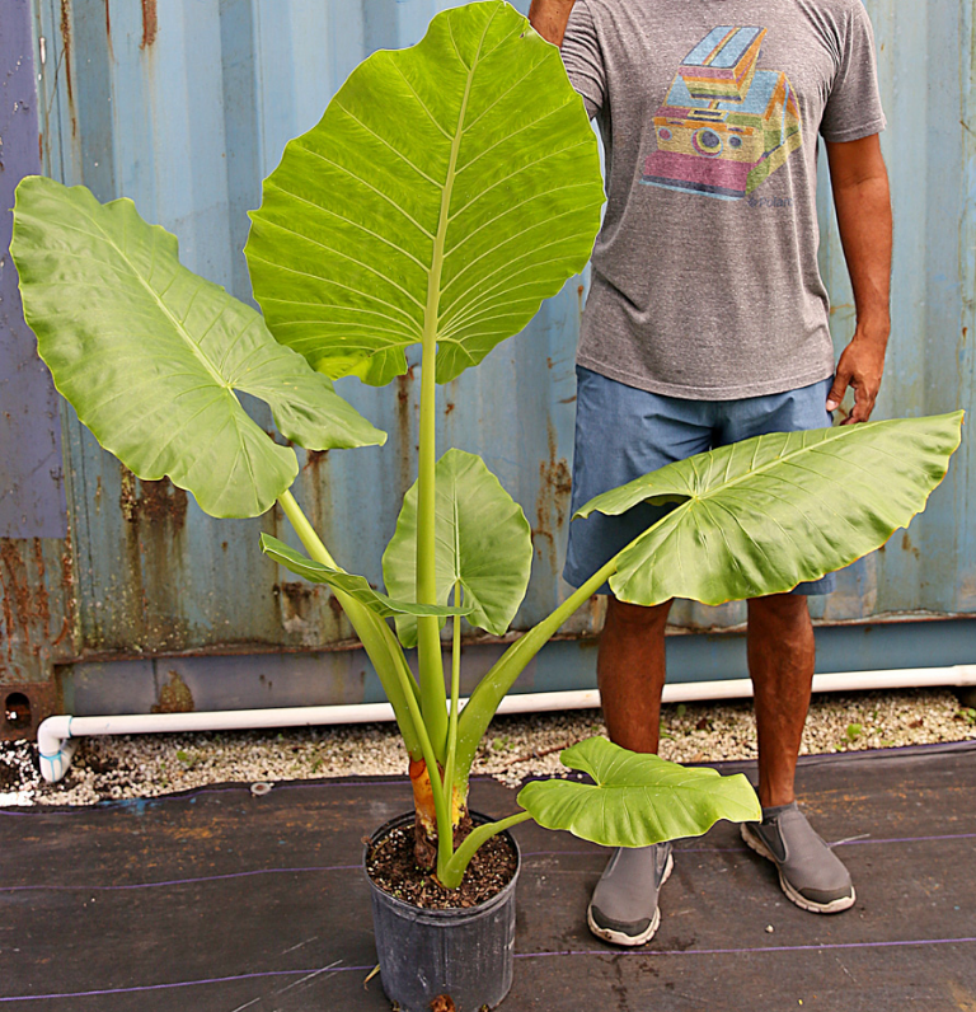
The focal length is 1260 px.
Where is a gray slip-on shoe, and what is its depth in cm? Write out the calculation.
Position in the image: (801, 860)
Edges: (763, 809), (844, 909)
Size in the image = √((844 − 763)² + (909 − 809)²) = 129 px
True size ≈ 22.6 cm
Depth = focal length × true size ÷ size in the image = 1260 × 22.6 ÷ 129 = 220.7 cm
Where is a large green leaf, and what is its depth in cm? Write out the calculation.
Position in the image: (778, 507)
Edges: (618, 561), (953, 450)
Size in the image = √((953 − 618)² + (561 − 450)²) = 353 px
True size ≈ 48.5 cm
Depth = focal length × true size ÷ size in the image = 1260 × 48.5 ÷ 353 = 173.1 cm
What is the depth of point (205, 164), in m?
2.548
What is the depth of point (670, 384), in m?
2.093
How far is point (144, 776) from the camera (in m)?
2.675
